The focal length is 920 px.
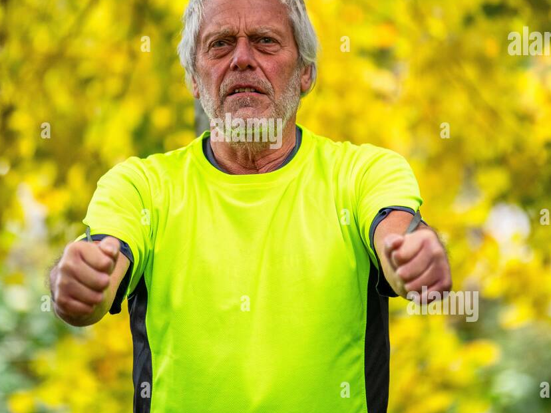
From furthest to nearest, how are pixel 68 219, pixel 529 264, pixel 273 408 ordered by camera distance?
pixel 529 264 → pixel 68 219 → pixel 273 408

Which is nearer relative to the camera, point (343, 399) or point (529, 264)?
point (343, 399)

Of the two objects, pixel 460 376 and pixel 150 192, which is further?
pixel 460 376

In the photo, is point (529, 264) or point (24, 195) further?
point (24, 195)

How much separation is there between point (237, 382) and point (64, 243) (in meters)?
2.87

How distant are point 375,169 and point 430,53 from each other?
3.01 meters

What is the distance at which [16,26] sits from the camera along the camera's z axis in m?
4.68

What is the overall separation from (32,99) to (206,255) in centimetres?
284

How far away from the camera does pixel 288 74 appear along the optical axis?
2474mm

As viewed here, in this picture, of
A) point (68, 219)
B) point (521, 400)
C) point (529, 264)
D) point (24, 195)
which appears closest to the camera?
point (68, 219)

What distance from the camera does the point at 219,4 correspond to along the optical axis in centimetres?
244

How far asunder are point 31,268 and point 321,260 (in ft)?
34.7

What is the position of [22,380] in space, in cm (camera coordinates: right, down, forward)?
(-304, 209, 1106)

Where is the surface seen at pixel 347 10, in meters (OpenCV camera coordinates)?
(0.44, -1.19, 5.57)

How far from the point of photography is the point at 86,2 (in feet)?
16.9

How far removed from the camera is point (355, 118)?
5.63m

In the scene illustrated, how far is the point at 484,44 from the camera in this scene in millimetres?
5205

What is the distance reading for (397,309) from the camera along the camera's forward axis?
6360 mm

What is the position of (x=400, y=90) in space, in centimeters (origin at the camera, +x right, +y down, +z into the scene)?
(83, -77, 609)

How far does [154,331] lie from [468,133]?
3528 millimetres

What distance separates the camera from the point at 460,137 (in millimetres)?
5356

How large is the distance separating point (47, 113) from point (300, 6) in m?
2.50

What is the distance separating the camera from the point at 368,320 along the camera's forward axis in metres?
2.25
